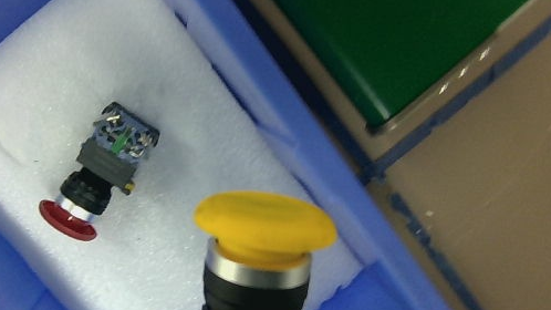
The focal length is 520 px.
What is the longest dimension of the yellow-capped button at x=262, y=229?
1.4 in
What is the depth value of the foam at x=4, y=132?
12.0 in
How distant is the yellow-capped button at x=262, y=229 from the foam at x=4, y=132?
8.8 in
